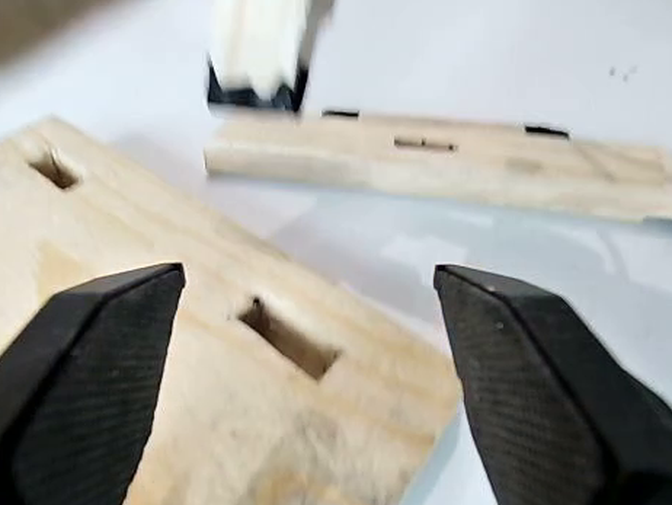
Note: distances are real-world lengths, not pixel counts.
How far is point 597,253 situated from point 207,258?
6.49 inches

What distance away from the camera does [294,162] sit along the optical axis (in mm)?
216

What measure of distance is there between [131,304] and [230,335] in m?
0.062

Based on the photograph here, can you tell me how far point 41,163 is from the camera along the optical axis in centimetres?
20.0

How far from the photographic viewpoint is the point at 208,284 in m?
0.150

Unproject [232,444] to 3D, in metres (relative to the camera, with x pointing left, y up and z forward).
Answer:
(0.027, -0.049, 0.112)

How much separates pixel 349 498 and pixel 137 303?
69mm

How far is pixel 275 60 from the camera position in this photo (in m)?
0.143

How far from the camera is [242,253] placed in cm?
16.0

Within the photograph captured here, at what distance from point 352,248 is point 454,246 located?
45 millimetres

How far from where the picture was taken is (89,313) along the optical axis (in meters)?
0.065

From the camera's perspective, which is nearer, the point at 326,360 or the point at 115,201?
the point at 326,360

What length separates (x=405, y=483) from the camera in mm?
110

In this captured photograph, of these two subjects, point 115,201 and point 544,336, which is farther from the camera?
point 115,201

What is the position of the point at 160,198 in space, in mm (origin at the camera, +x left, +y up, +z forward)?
(74, 23, 181)

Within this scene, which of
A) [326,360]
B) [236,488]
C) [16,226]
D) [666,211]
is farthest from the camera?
[666,211]

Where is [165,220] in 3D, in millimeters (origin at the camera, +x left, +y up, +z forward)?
(69, 13, 172)

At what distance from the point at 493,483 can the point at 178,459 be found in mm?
75

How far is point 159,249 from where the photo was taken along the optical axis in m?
0.161

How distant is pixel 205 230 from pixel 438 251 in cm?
10.1

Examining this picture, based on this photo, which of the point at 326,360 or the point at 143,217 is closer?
the point at 326,360

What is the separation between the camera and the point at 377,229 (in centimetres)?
20.7

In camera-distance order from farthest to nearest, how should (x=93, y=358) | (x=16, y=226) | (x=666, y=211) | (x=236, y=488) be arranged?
(x=666, y=211) > (x=16, y=226) > (x=236, y=488) > (x=93, y=358)
